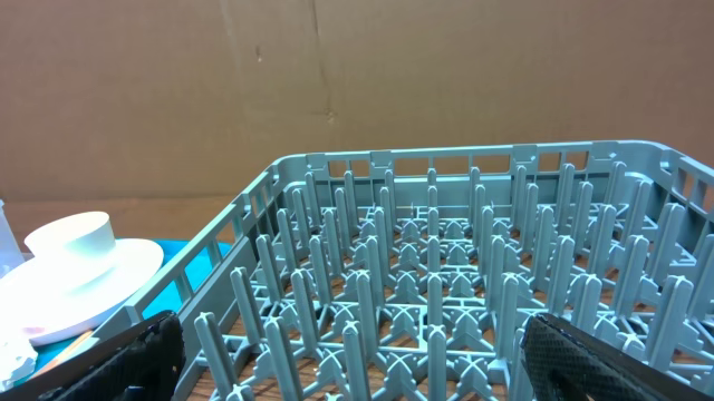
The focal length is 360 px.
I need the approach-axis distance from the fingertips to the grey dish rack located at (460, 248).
284 mm

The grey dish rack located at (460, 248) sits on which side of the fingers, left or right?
Right

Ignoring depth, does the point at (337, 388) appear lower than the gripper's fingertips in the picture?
Yes

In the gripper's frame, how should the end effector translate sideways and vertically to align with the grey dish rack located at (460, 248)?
Right by 120 mm and down by 154 mm

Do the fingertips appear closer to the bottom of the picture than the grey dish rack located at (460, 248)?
Yes

